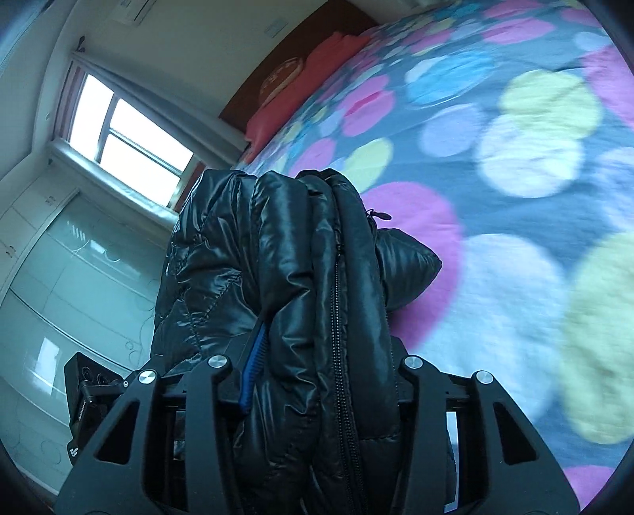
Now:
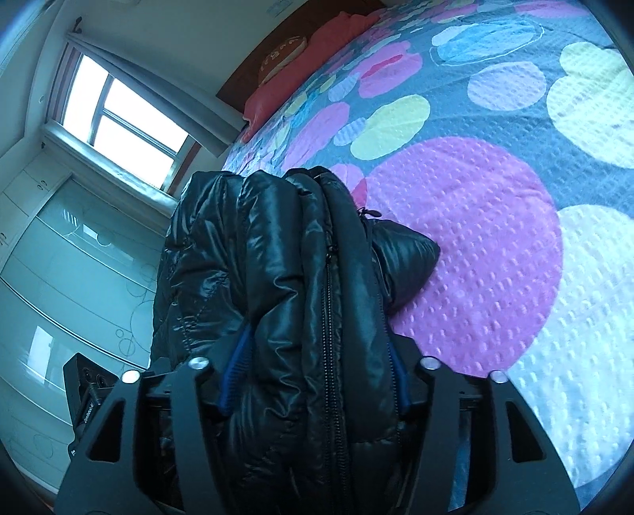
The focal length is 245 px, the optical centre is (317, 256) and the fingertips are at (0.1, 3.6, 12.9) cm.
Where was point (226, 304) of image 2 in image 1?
[238, 302]
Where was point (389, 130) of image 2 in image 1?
[360, 172]
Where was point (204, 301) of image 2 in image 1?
[215, 298]
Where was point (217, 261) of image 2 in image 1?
[230, 259]
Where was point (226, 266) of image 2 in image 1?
[239, 264]
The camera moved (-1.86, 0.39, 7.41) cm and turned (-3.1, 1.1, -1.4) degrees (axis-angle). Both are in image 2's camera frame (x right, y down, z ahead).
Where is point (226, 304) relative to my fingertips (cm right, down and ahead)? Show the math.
Match in image 1: (238, 302)
Lens distortion: too large to triangulate
Depth ~ 11.6 cm
Right of the camera ~ -4.6 cm
Down from the camera ~ 2.4 cm
Offset = (right, down, depth) - fingertips = (-4.6, 2.4, 11.6) - (0.1, 3.6, 12.9) = (-4.7, -1.2, -1.3) cm
Would the fingertips close on that exact spot? maybe
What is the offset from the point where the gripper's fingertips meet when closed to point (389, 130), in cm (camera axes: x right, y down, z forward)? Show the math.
Match in image 1: (360, 172)
Lens distortion: too large to triangulate
Depth ~ 20.5 cm
Right of the camera ~ 6.8 cm
Down from the camera ~ -12.0 cm
Offset = (right, down, depth) - fingertips = (6.8, -12.0, 20.5) - (0.1, 3.6, 12.9) = (6.7, -15.6, 7.6) cm
Would the fingertips close on that exact spot? no
